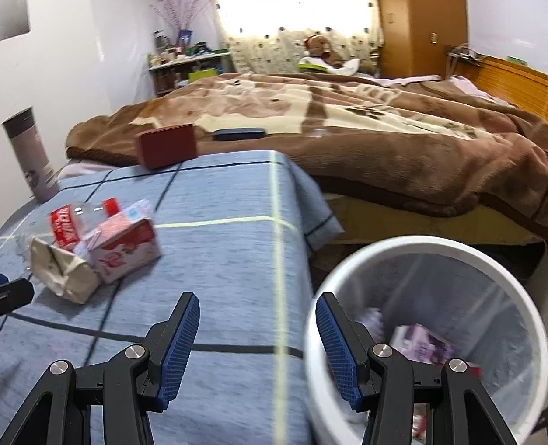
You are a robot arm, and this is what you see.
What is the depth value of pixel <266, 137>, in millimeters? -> 691
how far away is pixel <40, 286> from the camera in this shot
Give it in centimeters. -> 22.5
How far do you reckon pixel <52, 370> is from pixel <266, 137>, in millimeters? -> 697
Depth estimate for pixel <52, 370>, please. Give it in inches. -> 2.0
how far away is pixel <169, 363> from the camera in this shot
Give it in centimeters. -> 6.9
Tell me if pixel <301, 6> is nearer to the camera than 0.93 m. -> nope
